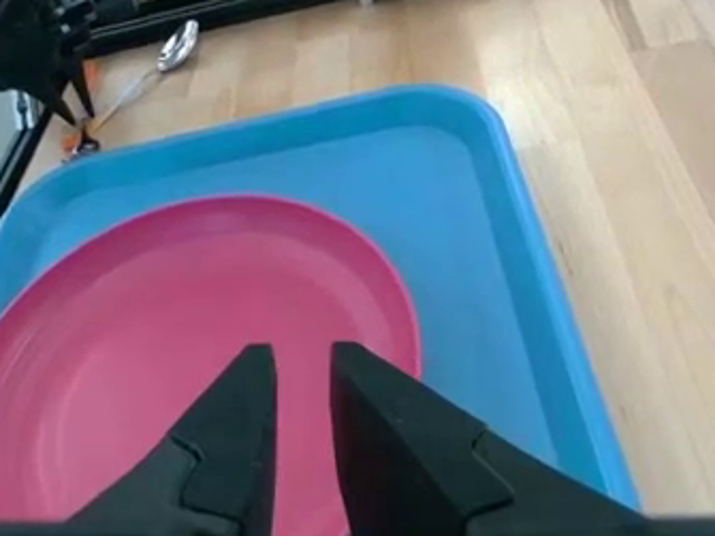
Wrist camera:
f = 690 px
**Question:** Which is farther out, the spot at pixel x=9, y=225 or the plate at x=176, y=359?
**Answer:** the spot at pixel x=9, y=225

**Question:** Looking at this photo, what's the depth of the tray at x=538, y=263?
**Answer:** 35.1 cm

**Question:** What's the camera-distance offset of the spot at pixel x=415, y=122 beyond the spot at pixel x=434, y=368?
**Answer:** 13.3 cm

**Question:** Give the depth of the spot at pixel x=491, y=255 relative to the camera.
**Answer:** 39.2 cm

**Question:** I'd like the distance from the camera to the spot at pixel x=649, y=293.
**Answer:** 35.7 cm

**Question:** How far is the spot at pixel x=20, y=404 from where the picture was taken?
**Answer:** 35.6 cm

